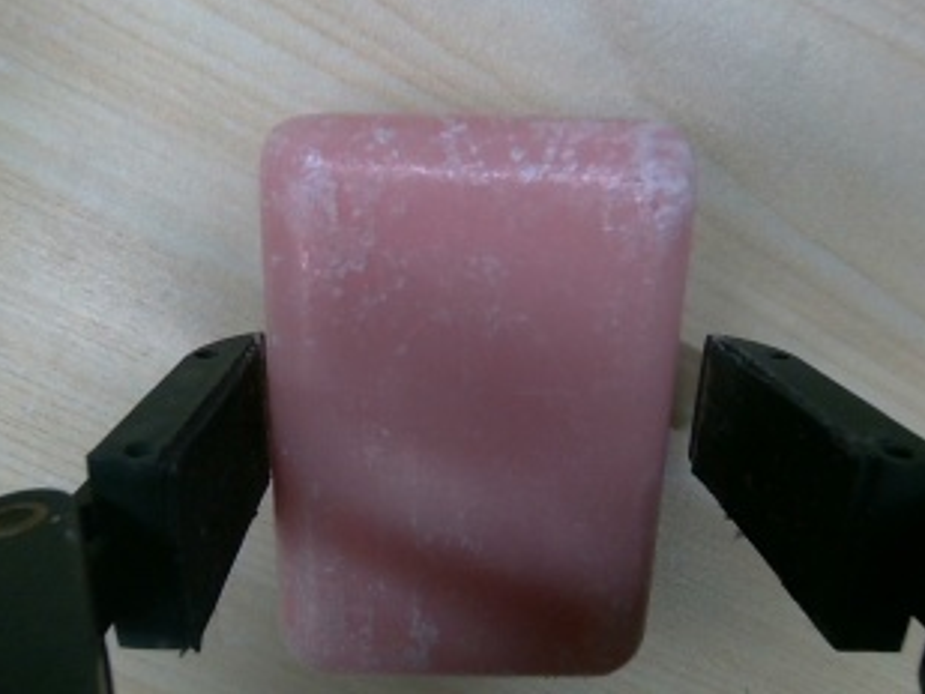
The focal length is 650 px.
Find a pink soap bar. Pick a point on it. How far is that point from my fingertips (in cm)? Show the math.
Where the fingertips would meet: at (478, 372), depth ~ 11.2 cm
Pink soap bar: at (477, 237), depth ~ 6.5 cm
Forward = object depth - fingertip depth = 6.5 - 11.2 = -4.7 cm
Right of the fingertips ~ -0.4 cm
Down from the fingertips ~ -1.6 cm
Straight-line distance = sqrt(forward**2 + right**2 + down**2) = sqrt((-4.7)**2 + (-0.4)**2 + (-1.6)**2) = 5.0 cm
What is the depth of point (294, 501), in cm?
7.4
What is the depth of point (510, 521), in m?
0.07
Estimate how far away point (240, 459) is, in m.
0.08
